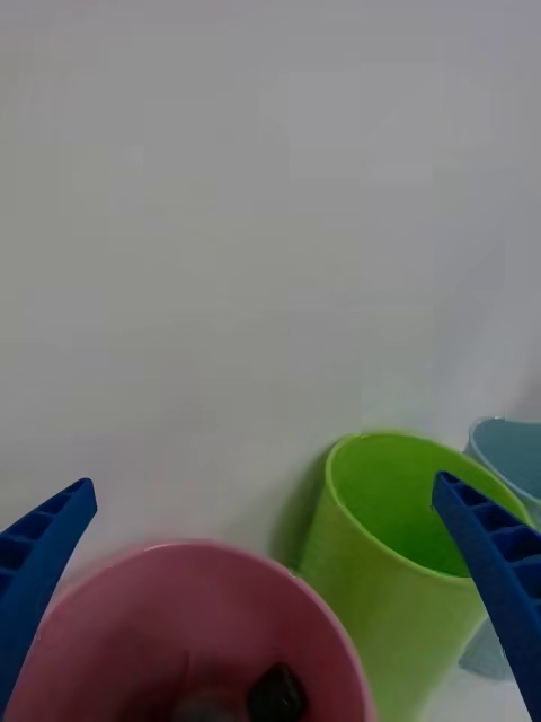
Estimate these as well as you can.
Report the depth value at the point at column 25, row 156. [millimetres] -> The depth is 152mm.
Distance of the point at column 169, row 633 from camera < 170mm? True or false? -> false
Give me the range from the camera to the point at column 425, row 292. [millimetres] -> It's roughly 366mm from the lens.
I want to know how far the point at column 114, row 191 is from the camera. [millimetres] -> 176mm, roughly.
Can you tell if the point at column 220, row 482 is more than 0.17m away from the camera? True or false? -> true
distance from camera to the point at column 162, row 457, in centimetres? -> 25.4cm from the camera.
